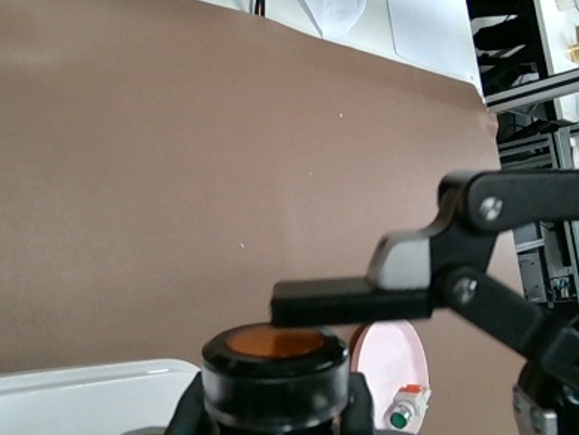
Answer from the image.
**Question:** Estimate, in the real 3D scene, the distance from pixel (x=224, y=169) to pixel (x=33, y=108). [cm] Round it. Write numbers in words.
**Answer:** Twenty-one centimetres

**Question:** Of pixel (x=33, y=108) and pixel (x=224, y=169), which is a longer way from the camera?
**Answer:** Pixel (x=224, y=169)

**Question:** Depth estimate for pixel (x=420, y=288), please. [cm] Round it. Write numbers in words.
**Answer:** Sixteen centimetres

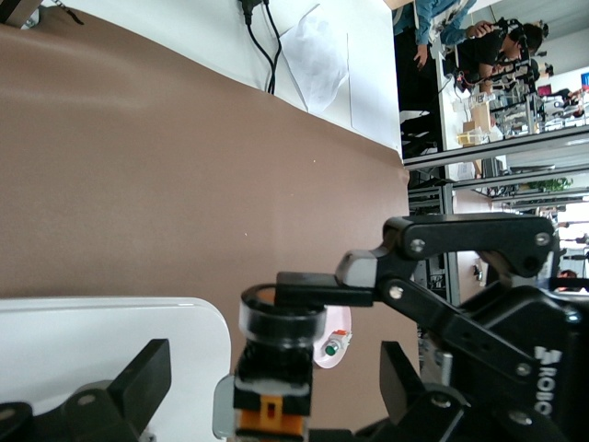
**Question:** Estimate, in the real 3D scene, the distance from pixel (x=442, y=190) to pixel (x=474, y=222). [cm] Round it. Write numbers in words.
**Answer:** One hundred eighty-six centimetres

**Question:** Of pixel (x=442, y=190) and pixel (x=474, y=222), which is a longer way from the camera?
**Answer:** Pixel (x=442, y=190)

**Question:** Depth estimate for pixel (x=222, y=213), please. [cm] Round it. Write numbers in words.
**Answer:** Sixty-one centimetres

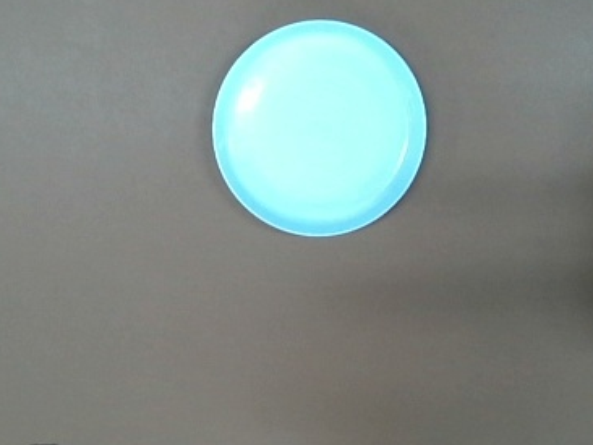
**Question:** Estimate, in the real 3D scene, the distance from pixel (x=235, y=59) to pixel (x=248, y=329). [cm] Round it. Write numbers in words.
**Answer:** Twenty-five centimetres

**Question:** Depth estimate for pixel (x=368, y=227), please. [cm] Round it. Write numbers in words.
**Answer:** Fifty-eight centimetres

